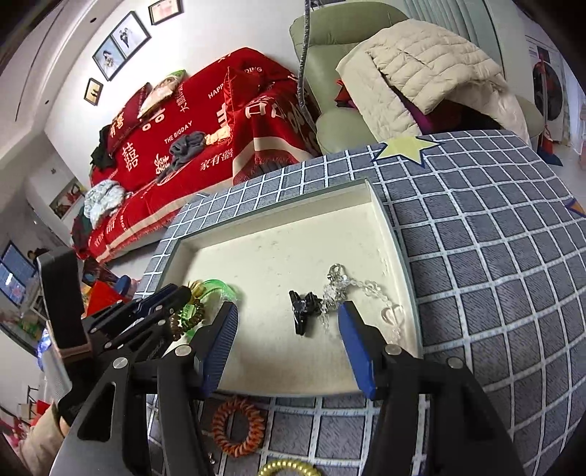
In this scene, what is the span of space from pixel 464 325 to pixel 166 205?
136.3cm

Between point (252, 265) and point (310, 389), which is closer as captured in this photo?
point (310, 389)

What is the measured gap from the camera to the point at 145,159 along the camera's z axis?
1.55 m

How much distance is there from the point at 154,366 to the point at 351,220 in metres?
0.23

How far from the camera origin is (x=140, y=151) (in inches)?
59.55

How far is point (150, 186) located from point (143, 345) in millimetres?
1586

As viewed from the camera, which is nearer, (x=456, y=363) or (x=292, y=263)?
(x=456, y=363)

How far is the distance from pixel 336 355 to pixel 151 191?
1471mm

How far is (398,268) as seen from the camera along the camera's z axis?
166 mm

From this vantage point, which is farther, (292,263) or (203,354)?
(292,263)

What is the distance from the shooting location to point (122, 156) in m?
1.57

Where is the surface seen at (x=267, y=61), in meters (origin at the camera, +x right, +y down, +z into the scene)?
(-0.121, -1.209, 1.065)

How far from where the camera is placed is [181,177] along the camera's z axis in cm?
107.6

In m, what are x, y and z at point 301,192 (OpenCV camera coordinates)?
(0.022, -0.087, 0.329)

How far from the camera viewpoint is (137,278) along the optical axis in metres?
1.45

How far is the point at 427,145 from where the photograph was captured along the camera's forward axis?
0.28 m

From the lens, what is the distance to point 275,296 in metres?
0.22
